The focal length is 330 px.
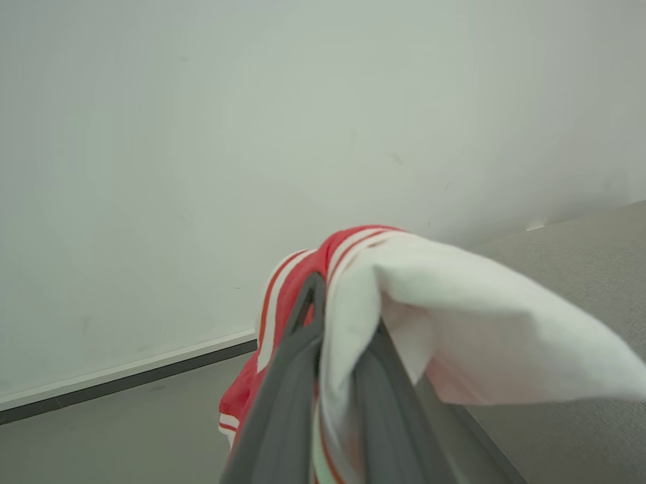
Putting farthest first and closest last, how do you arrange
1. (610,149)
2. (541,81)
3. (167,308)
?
(610,149) > (541,81) > (167,308)

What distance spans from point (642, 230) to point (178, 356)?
96.1 centimetres

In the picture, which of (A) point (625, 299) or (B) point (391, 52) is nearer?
(A) point (625, 299)

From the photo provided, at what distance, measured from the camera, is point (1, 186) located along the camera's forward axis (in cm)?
44.9

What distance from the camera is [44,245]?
1.657ft

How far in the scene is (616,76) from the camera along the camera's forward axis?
0.843 m

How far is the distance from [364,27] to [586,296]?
54.2cm

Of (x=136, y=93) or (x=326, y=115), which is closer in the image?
(x=136, y=93)

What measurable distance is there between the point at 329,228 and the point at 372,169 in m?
0.152

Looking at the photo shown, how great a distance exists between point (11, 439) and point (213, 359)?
39.9cm

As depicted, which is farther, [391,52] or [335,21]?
[391,52]

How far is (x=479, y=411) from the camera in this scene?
1.727 ft

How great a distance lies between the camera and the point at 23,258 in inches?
19.73

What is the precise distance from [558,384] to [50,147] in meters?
0.600

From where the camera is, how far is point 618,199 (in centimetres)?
116.7

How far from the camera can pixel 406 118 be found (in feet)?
2.161

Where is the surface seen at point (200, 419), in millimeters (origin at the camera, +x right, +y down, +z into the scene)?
(-247, 360, 645)

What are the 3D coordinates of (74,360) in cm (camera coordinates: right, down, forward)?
(-48.2, 23.0, 61.6)

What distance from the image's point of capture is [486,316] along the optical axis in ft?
0.256

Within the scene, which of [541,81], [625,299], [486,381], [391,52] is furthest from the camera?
[541,81]

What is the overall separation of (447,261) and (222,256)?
1.993ft

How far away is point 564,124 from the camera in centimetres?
85.3

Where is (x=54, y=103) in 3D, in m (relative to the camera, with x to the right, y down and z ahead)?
(-0.356, -0.185, 0.432)
